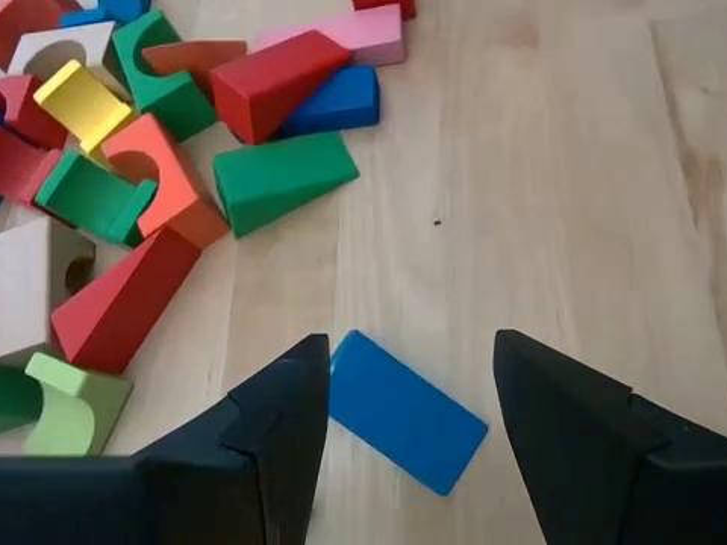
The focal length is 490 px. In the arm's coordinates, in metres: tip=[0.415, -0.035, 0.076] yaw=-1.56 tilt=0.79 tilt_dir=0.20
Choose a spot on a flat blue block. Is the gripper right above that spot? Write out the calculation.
Flat blue block: at (406, 409)
Where the gripper would land: (432, 412)
Offset right in the image ≈ -0.009 m
Offset up in the image ≈ 0.001 m
Image right, in the arm's axes = (cos(yaw), sin(yaw)) = (cos(-1.56), sin(-1.56)) = (0.011, -1.000)
Image up, in the arm's axes = (-sin(yaw), cos(yaw)) = (1.000, 0.011)
Move = offset right * image right + offset up * image up = -0.009 * (0.011, -1.000) + 0.001 * (1.000, 0.011) = (0.001, 0.009) m
Goal = tip + move = (0.415, -0.035) + (0.001, 0.009) = (0.416, -0.026) m
Distance to move = sqrt(0.001^2 + 0.009^2) = 0.009 m
Lined up (within 0.02 m)? 0.009 < 0.02, so yes
